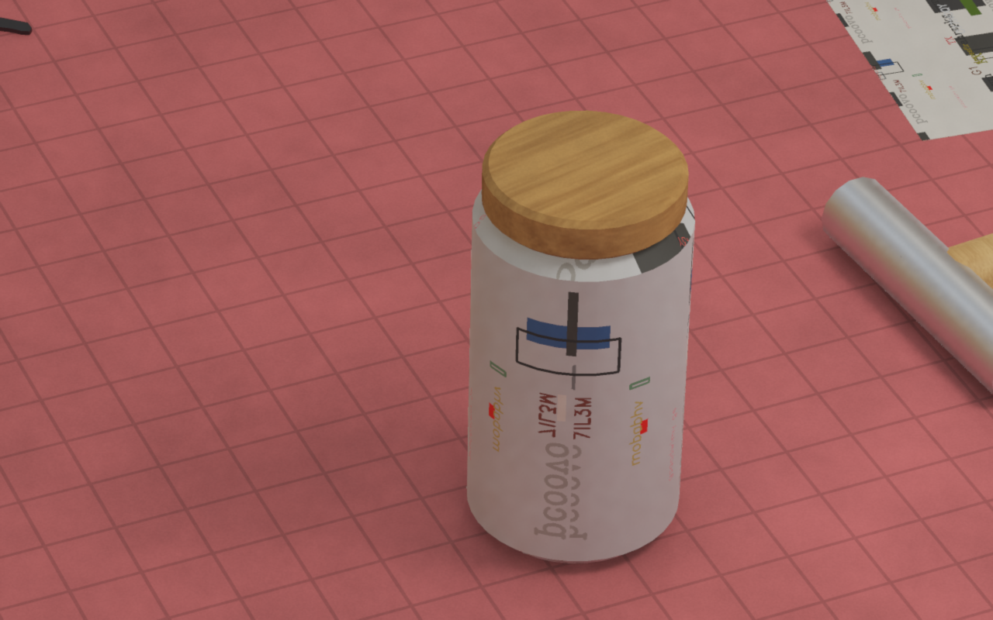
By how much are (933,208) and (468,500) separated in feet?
0.82

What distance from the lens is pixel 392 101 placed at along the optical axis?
164.2cm

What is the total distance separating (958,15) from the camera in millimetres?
1698

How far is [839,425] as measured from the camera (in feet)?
4.87

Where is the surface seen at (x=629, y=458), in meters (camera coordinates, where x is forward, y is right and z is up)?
(1.394, 0.043, -0.048)

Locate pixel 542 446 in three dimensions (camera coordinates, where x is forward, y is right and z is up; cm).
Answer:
(138.9, 1.5, -4.4)

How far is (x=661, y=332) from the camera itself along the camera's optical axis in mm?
1372

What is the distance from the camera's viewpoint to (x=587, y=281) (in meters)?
1.35

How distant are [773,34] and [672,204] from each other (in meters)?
0.35

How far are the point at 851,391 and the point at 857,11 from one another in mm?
247

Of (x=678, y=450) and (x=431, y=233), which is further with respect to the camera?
(x=431, y=233)

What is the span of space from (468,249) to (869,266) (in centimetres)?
14.6

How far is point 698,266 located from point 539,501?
0.18 metres

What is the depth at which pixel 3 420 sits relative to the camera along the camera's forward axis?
147.9 centimetres

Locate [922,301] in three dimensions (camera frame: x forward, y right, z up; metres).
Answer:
(1.515, 0.149, 0.003)

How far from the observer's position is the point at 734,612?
1405 mm

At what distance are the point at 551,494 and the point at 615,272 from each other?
0.09 metres

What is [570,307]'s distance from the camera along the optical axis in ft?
4.44

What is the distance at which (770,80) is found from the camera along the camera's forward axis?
1658 millimetres

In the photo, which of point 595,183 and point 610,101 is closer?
point 595,183

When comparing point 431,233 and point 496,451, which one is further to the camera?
point 431,233
